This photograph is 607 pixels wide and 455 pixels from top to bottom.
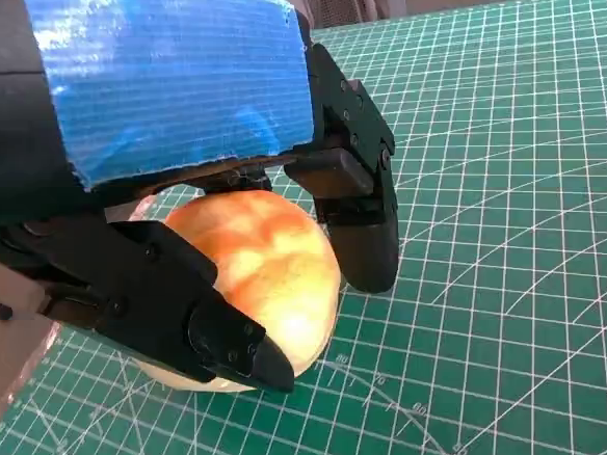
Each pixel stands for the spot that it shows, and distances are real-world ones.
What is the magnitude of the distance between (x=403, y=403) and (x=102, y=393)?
0.395 ft

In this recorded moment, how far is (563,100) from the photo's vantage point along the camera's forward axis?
189 millimetres

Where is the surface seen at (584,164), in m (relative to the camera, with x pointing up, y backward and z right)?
(0.026, -0.164, 0.115)

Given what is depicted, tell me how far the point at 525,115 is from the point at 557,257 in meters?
0.081

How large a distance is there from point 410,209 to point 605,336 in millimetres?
82

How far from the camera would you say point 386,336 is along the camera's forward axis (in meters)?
0.145

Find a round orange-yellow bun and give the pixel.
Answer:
[255, 273]

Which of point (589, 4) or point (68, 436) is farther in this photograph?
point (589, 4)

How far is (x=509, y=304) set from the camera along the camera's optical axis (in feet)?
0.453

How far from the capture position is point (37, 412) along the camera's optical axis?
17.0 centimetres

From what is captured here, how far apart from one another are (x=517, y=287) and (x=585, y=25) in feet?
0.563

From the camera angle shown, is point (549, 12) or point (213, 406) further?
point (549, 12)

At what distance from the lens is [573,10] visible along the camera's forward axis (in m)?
0.230

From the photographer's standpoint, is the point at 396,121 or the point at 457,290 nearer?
the point at 457,290

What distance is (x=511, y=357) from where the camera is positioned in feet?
0.418

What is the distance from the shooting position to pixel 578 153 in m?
0.168

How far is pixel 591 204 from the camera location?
15.2 cm

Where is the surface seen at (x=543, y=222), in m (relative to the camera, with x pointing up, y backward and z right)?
(0.002, -0.153, 0.091)
